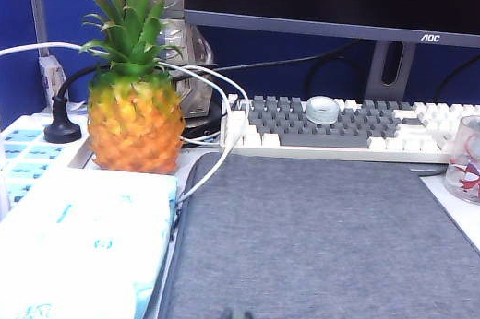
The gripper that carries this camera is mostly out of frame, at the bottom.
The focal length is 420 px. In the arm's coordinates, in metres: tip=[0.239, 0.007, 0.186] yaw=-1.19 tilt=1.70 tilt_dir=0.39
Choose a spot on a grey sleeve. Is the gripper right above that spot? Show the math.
Grey sleeve: at (344, 269)
Spot straight below the gripper: below the image
Error right in the image ≈ 0.071 m
Error up in the image ≈ 0.209 m
Image right, in the arm's axes = (cos(yaw), sin(yaw)) = (cos(-1.19), sin(-1.19)) = (0.372, -0.928)
Image up, in the arm's axes = (-sin(yaw), cos(yaw)) = (0.928, 0.372)
Move = error right × image right + error up × image up = 0.071 × (0.372, -0.928) + 0.209 × (0.928, 0.372) = (0.220, 0.012) m
Target = tip + move = (0.239, 0.007) + (0.220, 0.012) = (0.459, 0.019) m
Distance to move = √(0.220² + 0.012²) = 0.220 m
Lined up (within 0.02 m)? 0.220 ≥ 0.02, so no
